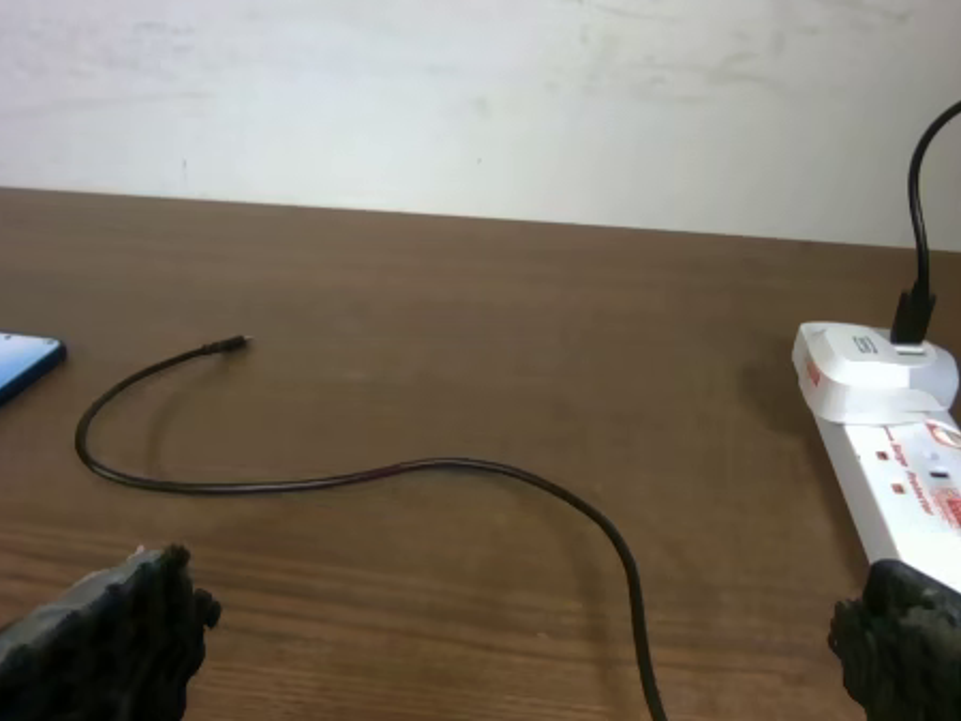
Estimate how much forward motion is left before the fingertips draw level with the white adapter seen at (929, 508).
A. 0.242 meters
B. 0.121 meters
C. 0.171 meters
C
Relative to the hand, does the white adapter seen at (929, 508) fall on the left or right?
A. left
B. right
B
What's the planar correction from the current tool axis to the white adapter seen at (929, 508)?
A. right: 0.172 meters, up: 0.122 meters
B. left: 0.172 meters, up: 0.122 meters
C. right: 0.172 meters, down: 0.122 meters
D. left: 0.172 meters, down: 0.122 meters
C
